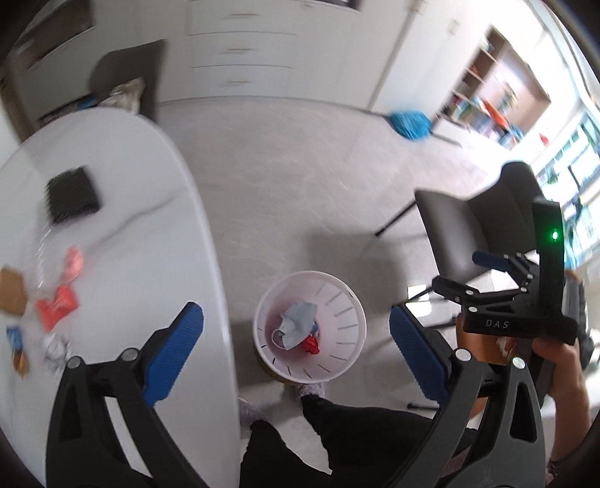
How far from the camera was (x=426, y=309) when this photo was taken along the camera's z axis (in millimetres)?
1125

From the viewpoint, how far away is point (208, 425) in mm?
187

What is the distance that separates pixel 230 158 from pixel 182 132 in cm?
48.9

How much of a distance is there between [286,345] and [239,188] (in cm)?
91.3

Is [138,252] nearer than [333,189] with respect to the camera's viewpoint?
Yes

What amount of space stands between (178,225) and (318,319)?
0.549 meters

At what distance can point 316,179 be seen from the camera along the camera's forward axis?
4.506ft

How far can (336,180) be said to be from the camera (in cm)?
140.2

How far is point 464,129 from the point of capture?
1867 mm

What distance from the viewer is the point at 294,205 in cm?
125.8

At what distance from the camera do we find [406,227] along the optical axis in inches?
53.14

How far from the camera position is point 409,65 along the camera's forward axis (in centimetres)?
131.9

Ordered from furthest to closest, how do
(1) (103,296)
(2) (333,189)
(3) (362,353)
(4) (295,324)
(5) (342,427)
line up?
(2) (333,189), (3) (362,353), (4) (295,324), (5) (342,427), (1) (103,296)

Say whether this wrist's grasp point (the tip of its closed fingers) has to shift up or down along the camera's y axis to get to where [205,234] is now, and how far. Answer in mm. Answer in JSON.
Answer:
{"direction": "up", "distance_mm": 48}

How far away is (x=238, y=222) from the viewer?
1151 mm

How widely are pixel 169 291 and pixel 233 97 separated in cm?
195.6

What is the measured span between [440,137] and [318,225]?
6.841 ft

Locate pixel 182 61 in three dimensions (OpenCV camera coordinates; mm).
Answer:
(-861, -1389, 1182)

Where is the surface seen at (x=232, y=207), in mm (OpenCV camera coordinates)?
(-333, -194, 1183)

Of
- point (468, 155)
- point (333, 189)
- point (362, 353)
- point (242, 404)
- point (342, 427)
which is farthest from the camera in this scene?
point (468, 155)

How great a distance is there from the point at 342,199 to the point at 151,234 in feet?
3.940

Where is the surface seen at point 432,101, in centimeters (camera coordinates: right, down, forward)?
(133.0, -139.0, 163.6)

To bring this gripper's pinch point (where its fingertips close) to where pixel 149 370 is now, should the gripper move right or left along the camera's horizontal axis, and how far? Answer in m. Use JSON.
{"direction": "left", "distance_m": 0.051}

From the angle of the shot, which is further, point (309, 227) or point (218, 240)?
point (309, 227)

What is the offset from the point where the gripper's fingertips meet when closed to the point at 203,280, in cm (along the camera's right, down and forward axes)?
(-11.1, 0.9, 13.0)

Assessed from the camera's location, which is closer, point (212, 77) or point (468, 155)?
point (212, 77)

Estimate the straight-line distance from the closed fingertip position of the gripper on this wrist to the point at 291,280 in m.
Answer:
0.419
